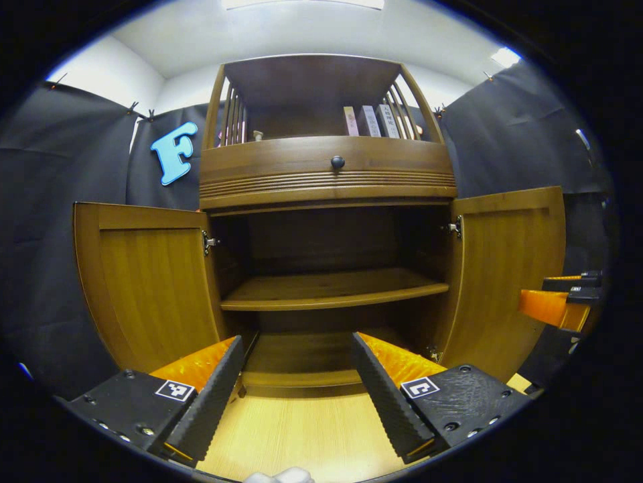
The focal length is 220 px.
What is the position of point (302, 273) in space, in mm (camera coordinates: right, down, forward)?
(-62, 119, 693)

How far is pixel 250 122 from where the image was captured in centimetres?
67.5

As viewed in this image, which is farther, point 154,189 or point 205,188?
point 154,189

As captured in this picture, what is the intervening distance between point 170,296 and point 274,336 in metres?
0.56

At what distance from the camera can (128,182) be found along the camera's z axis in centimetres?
65.7

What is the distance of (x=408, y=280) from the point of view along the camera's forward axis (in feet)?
1.67

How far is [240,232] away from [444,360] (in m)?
0.71

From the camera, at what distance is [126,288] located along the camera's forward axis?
161 mm

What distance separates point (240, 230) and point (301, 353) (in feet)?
1.58

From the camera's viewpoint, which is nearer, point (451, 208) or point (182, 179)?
point (451, 208)

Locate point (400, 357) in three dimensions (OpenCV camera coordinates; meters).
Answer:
(0.049, 0.076, 0.103)

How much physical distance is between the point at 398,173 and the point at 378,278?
0.32m

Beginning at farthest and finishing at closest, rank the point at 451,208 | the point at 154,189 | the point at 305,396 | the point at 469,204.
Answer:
the point at 154,189
the point at 305,396
the point at 451,208
the point at 469,204

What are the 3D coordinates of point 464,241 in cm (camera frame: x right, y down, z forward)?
(29.6, -0.1, 37.2)

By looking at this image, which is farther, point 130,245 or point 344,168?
point 344,168

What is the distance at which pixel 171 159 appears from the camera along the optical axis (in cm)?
73.7

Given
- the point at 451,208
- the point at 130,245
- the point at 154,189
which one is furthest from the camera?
the point at 154,189

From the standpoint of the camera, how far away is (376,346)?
0.398 ft

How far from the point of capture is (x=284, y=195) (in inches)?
14.64

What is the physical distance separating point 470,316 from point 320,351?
0.47 m

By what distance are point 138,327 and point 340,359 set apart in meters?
0.56

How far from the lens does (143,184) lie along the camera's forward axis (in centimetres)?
69.8

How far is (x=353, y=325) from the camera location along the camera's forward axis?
756 millimetres
